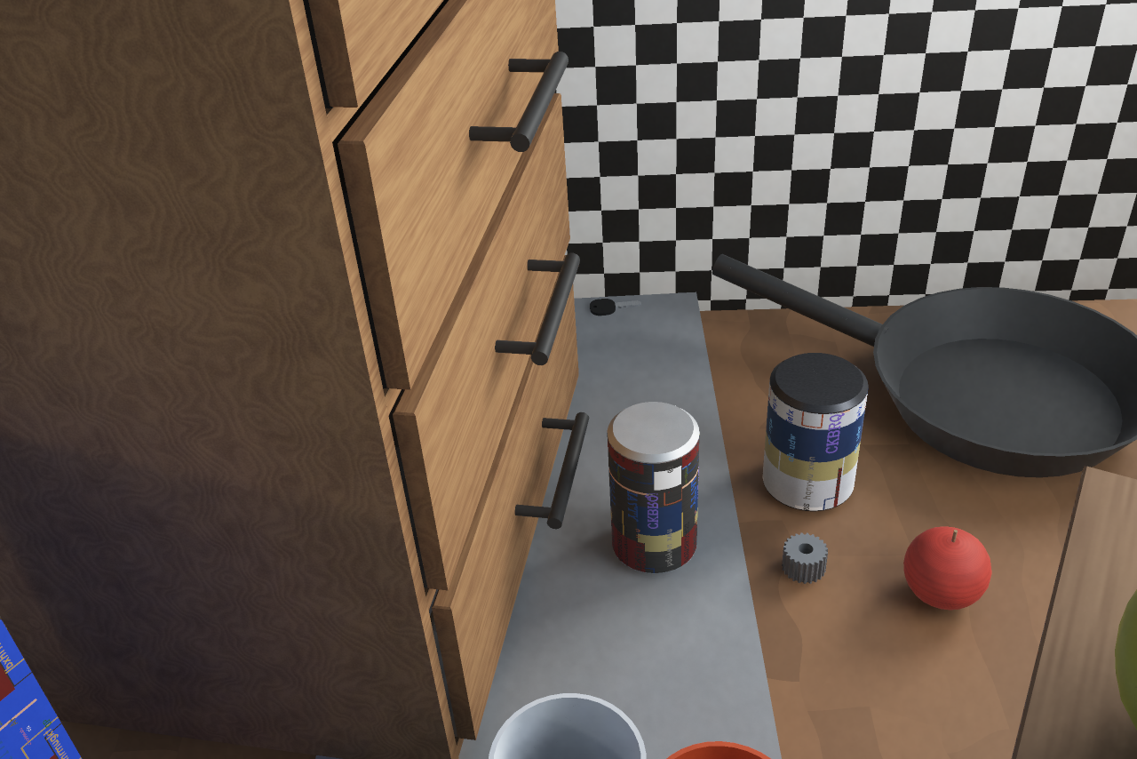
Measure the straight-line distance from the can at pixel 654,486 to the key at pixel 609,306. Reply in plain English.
distance from the can at pixel 654,486 to the key at pixel 609,306 is roughly 37.8 centimetres

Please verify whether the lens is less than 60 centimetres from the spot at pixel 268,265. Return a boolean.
true

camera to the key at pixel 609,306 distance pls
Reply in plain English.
In this image, the depth of the key at pixel 609,306 is roughly 110.9 centimetres.

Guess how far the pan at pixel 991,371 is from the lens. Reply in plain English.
Measured from the camera, the pan at pixel 991,371 is 98.9 centimetres away.

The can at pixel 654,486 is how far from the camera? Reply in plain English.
Seen from the camera, the can at pixel 654,486 lies at a depth of 76.3 centimetres.

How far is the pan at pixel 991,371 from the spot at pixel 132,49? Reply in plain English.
The real-world distance between the pan at pixel 991,371 and the spot at pixel 132,49 is approximately 80.7 centimetres.

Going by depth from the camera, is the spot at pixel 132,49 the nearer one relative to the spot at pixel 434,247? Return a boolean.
true

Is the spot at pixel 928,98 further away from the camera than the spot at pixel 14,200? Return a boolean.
true

